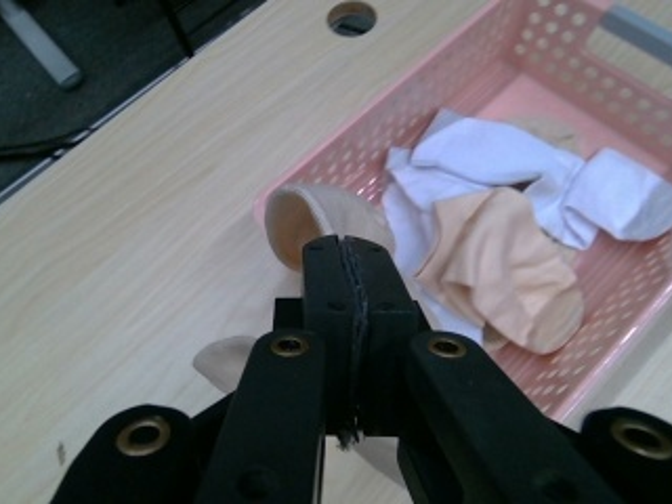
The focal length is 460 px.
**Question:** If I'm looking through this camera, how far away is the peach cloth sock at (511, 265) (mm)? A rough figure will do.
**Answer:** About 322 millimetres

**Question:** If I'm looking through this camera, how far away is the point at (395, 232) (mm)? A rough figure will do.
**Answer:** About 365 millimetres

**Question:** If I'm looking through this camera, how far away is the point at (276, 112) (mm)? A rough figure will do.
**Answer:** About 418 millimetres

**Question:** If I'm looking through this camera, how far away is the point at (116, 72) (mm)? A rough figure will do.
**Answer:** About 1273 millimetres

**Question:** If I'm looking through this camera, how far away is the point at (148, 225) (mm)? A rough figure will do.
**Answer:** About 378 millimetres

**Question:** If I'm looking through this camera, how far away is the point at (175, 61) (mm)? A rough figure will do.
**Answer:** About 1280 millimetres

